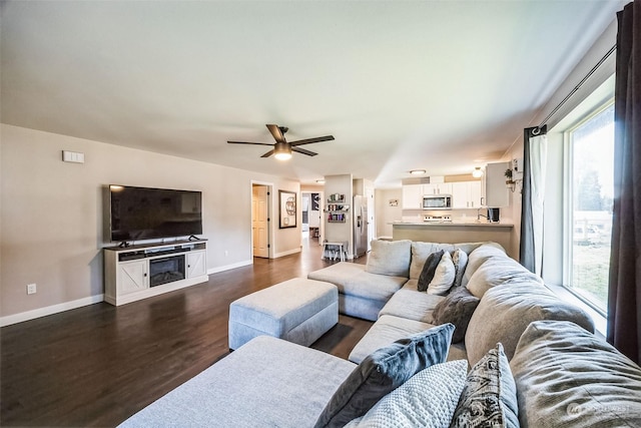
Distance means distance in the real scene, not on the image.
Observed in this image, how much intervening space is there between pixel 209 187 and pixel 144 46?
13.0 ft

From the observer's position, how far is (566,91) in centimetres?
202

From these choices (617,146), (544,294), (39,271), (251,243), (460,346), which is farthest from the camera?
(251,243)

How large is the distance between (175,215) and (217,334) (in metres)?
2.71

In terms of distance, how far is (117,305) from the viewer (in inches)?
139

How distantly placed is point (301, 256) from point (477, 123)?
5.55m

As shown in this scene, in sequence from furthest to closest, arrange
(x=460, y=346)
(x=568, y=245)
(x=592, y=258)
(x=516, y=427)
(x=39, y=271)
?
(x=39, y=271) > (x=568, y=245) > (x=592, y=258) > (x=460, y=346) > (x=516, y=427)

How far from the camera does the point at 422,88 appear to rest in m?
2.20

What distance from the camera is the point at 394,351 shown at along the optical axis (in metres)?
0.84

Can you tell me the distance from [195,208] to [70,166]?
184 cm

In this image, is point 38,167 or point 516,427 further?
point 38,167

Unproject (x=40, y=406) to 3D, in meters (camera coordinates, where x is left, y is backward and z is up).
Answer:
(1.93, -1.72, -1.32)

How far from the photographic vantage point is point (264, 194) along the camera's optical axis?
7.27m

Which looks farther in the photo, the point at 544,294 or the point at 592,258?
the point at 592,258

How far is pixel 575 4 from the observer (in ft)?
4.28

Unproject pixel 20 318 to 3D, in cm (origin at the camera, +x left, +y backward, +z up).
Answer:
(366, -306, -127)

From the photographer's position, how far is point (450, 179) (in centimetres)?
743

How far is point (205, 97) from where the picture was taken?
233cm

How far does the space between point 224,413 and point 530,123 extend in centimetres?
400

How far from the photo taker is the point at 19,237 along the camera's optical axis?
3094 millimetres

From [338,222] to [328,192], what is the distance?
0.87 m

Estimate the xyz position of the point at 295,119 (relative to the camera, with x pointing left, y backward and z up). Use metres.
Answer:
(0.28, -2.88, 1.08)

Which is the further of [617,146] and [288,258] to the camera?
[288,258]
